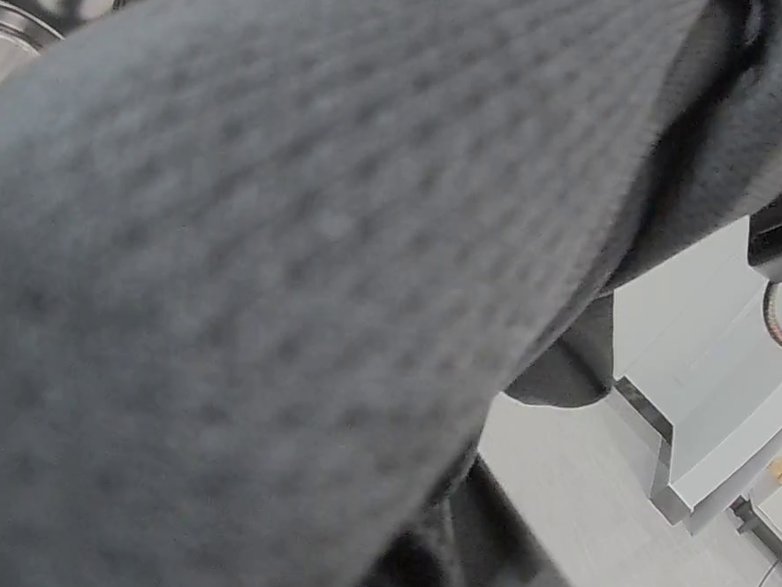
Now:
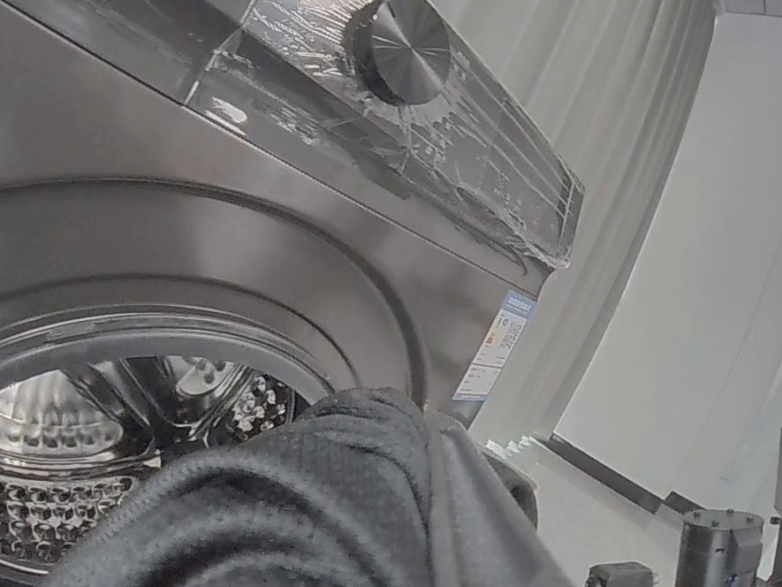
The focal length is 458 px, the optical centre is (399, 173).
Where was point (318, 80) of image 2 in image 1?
out of view
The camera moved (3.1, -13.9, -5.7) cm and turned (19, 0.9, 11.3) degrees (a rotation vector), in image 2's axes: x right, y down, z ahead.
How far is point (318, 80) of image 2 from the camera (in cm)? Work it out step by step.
Same point in image 1: out of view, so can't triangulate
Estimated depth: about 20.9 cm
